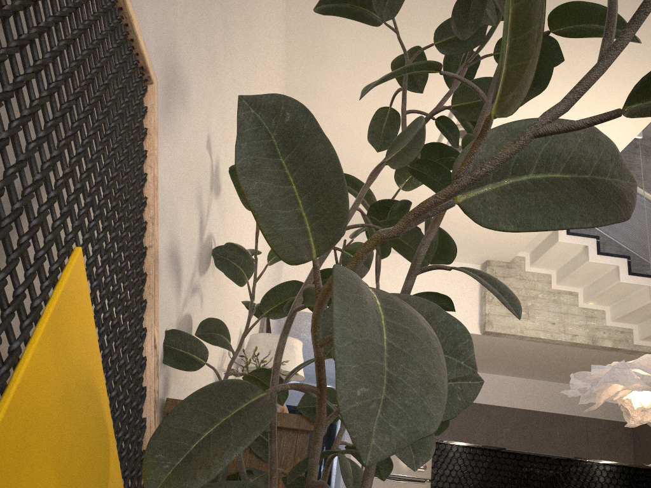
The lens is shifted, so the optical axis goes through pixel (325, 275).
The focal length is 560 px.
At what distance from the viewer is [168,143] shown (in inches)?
51.3

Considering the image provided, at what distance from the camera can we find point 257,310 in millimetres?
2043

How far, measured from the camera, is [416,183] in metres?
1.57

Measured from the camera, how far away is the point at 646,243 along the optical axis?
214 inches

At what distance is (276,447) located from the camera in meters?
1.07

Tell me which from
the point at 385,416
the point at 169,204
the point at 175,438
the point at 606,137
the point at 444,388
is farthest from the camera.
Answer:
the point at 169,204

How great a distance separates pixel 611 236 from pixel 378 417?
5772mm

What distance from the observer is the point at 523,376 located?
25.7 feet

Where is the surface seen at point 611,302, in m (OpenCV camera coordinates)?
(3.05, 0.29, 6.01)

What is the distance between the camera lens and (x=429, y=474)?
266 inches

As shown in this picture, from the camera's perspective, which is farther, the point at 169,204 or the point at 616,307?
the point at 616,307

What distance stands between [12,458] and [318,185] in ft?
1.15

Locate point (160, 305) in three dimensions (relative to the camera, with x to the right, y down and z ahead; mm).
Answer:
(-416, 78, 1421)

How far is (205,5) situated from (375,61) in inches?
90.4

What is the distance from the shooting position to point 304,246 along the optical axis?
0.59m

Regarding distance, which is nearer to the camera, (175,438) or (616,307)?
(175,438)

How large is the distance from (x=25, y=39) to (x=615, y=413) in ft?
28.9

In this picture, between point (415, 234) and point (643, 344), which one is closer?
point (415, 234)

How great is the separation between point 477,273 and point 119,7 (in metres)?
0.63

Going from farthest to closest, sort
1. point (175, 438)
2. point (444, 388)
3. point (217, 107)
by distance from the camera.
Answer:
point (217, 107)
point (175, 438)
point (444, 388)

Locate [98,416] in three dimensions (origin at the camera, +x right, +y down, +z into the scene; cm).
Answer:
(-22, 14, 54)

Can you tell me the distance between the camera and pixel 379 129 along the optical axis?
1517 mm

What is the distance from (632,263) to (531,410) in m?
2.32
